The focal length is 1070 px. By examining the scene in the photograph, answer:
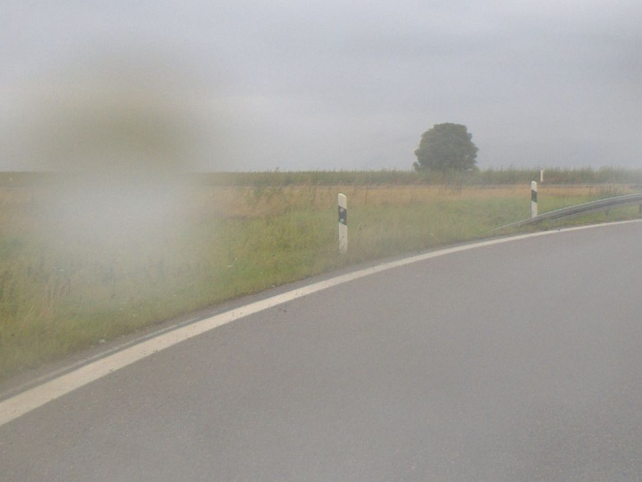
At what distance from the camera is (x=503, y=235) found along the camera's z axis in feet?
70.1

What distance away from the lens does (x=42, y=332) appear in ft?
29.0

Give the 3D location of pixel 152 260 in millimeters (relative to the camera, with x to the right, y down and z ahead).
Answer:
(-2425, 257, 15679)

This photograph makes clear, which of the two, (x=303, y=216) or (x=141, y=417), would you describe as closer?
(x=141, y=417)

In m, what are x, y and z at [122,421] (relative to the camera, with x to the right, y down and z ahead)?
(-1.16, 1.01, 6.46)

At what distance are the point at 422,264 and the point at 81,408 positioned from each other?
9940 millimetres

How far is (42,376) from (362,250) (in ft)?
31.8

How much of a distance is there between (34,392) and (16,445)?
133cm

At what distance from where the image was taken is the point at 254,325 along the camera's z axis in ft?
33.1

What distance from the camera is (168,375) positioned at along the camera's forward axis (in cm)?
780

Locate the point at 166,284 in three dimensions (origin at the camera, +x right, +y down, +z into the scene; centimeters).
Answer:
(-192, 51, 1358)

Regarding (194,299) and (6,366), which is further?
(194,299)

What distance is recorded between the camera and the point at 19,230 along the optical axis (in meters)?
20.6

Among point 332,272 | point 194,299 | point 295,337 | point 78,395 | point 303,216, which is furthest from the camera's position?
point 303,216

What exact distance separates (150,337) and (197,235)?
10.4 metres

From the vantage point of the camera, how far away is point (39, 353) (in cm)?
825

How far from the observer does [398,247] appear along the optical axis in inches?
727

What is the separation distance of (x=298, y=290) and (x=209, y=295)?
1.58 meters

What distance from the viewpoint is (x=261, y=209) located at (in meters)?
28.4

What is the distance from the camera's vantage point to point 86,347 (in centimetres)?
890

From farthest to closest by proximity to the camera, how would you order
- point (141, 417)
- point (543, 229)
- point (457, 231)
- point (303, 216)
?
point (303, 216), point (543, 229), point (457, 231), point (141, 417)

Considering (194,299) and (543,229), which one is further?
(543,229)

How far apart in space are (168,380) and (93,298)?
13.4ft
